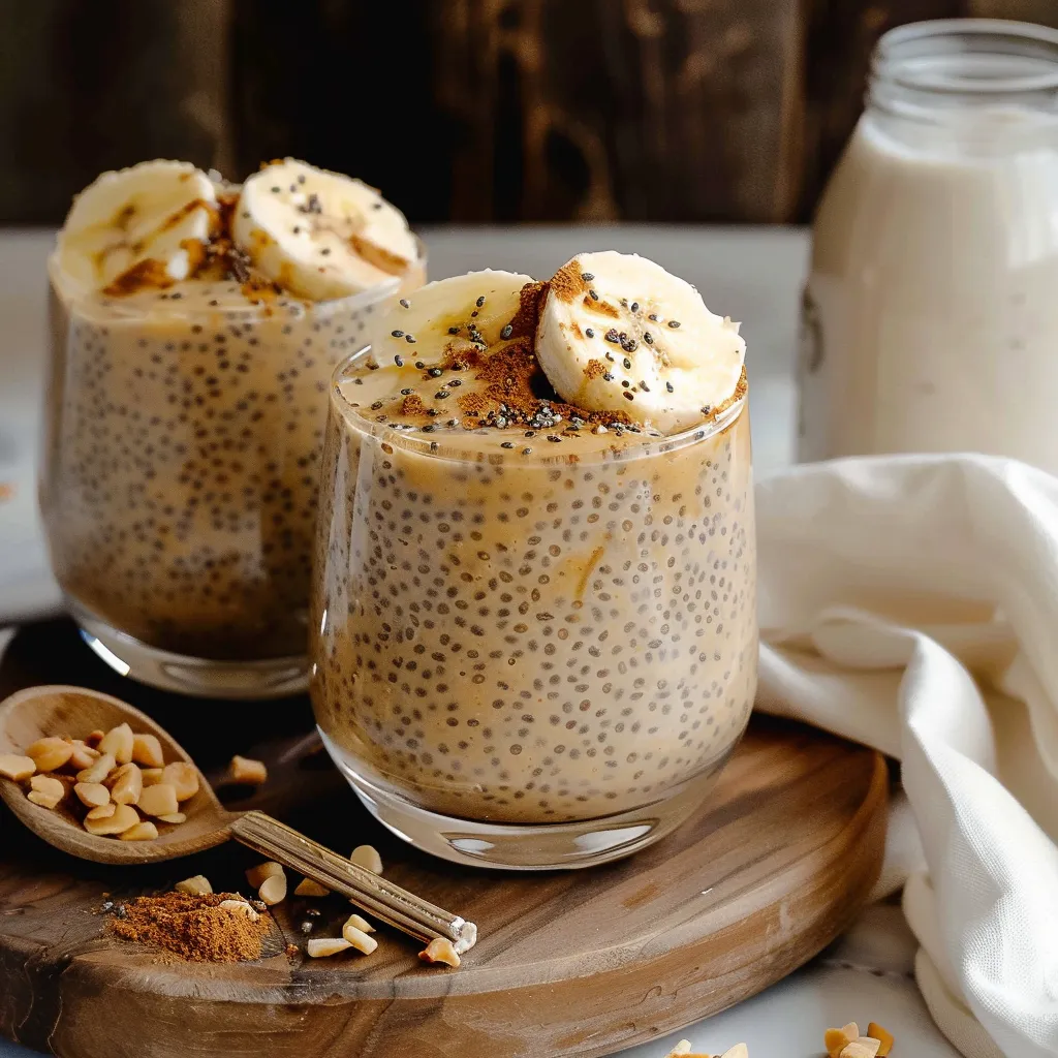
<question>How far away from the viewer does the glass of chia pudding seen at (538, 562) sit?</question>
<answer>around 40.0 cm</answer>
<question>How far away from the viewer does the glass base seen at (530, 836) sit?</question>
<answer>around 42.7 cm</answer>
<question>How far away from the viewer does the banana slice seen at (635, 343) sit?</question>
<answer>around 41.2 cm</answer>
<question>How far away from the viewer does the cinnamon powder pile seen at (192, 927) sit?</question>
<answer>around 41.5 cm</answer>
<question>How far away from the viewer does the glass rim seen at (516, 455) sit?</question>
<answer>around 39.4 cm</answer>
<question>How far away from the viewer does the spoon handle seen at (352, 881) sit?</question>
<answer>around 42.3 cm</answer>
